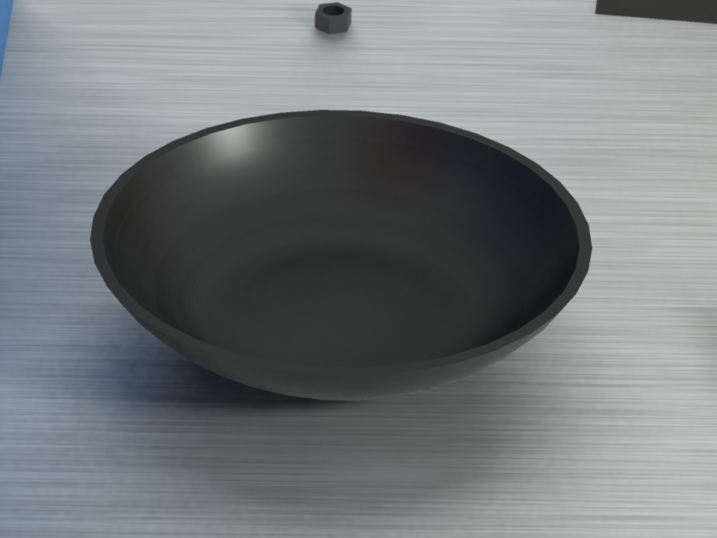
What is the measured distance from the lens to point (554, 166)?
0.726 metres

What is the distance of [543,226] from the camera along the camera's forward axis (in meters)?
0.663

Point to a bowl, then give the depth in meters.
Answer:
(340, 251), 0.680 meters

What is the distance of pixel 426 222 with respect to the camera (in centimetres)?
68.4

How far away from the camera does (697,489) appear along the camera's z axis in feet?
1.993

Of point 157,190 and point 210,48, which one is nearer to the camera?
point 157,190

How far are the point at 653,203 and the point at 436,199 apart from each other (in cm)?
6.3

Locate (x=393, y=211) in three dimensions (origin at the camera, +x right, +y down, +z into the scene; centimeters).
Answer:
(0.9, -1.4, 68.7)

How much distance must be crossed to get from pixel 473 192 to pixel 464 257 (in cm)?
1.8

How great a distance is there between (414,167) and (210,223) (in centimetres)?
5.4

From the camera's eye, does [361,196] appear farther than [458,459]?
Yes

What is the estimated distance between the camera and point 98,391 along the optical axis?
63.3 cm

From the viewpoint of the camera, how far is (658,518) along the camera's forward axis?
1.962 feet

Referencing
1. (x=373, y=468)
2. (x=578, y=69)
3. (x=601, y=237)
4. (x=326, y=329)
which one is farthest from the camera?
(x=578, y=69)

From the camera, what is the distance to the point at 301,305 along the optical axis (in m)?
0.658

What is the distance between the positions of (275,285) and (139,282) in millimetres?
38

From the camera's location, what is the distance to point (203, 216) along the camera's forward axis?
2.220 feet

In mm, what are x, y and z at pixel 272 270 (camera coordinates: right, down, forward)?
(-21, 0, 671)
